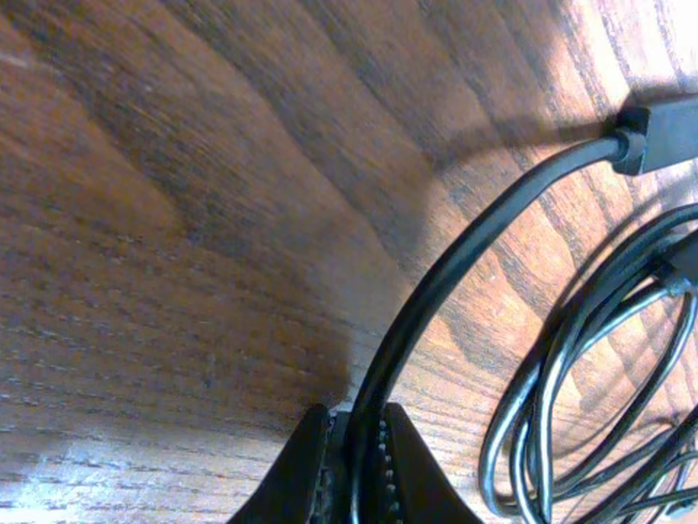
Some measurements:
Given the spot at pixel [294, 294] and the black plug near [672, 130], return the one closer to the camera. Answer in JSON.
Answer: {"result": "spot at pixel [294, 294]"}
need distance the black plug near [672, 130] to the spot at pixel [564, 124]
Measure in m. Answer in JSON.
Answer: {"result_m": 0.033}
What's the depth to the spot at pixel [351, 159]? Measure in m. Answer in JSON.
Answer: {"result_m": 0.071}
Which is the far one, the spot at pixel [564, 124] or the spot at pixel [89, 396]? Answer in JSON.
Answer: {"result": "spot at pixel [564, 124]"}
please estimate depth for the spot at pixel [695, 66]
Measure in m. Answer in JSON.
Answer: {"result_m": 0.109}
